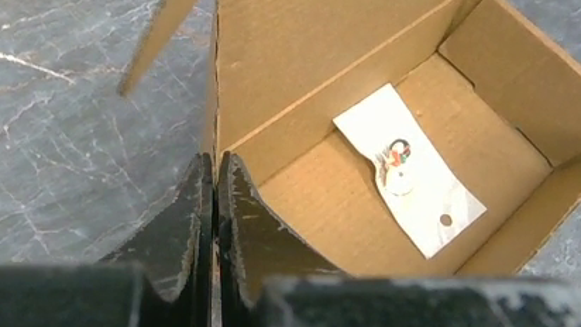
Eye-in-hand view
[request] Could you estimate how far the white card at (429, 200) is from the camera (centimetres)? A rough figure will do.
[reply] Around 26cm.
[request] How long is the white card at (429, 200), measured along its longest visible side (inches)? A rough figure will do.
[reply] around 3in
